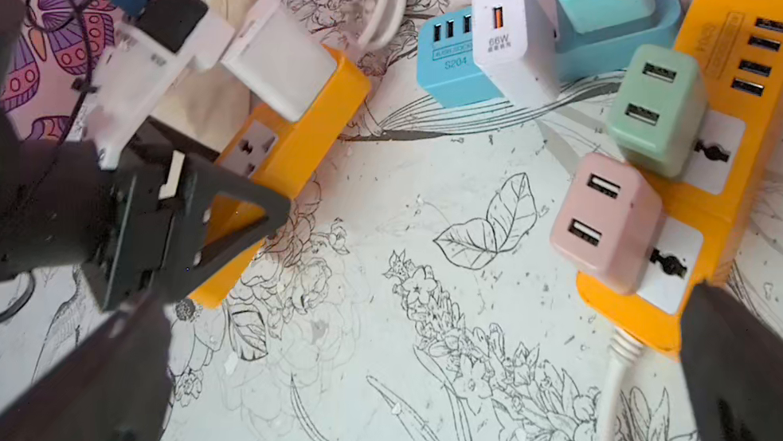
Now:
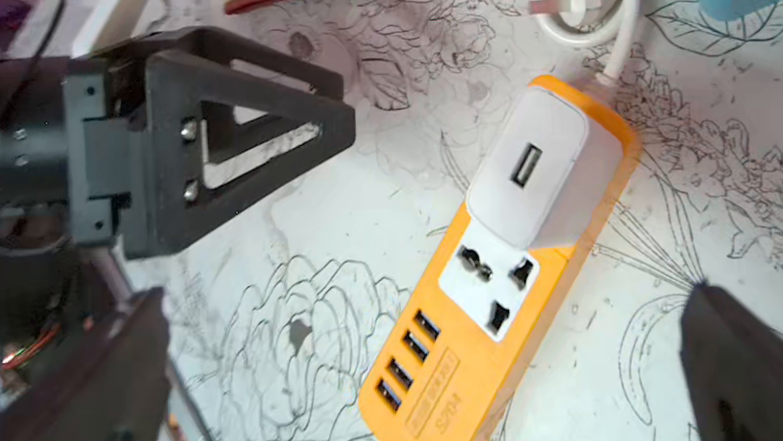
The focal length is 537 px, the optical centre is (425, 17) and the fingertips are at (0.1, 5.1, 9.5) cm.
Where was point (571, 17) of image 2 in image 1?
[383, 249]
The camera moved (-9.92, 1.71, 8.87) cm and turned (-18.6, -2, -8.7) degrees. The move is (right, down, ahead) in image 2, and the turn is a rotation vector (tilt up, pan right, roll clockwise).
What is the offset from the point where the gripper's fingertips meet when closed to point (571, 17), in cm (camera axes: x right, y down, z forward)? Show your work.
In image 1: (383, 249)
Lens distortion: small
Without the rotation = (383, 249) rotated by (18.6, 2, 8.7) degrees = (385, 55)
Shift in x = 385 - 571 = -186 px
Pixels from centre = 385 - 425 = -40 px
Depth = (focal length * move right - pixels from centre * move ahead) / shift = (537 * (-9.92) - (-40) * 8.87) / (-186) = (-5327.04 - (-354.8)) / (-186) = -4972.24 / (-186) = 26.7 cm
Right of the camera = (x - centre x) * depth / focal length = (571 - 425) * 26.7 / 537 = 7.3 cm
Down from the camera = (y - centre y) * depth / focal length = (17 - 17) * 26.7 / 537 = 0.0 cm
From the fingertips = (right, down, depth) - fingertips = (7.3, 0.0, 26.7) - (0.1, 5.1, 9.5) = (7.2, -5.1, 17.2) cm
Between the fingers? no
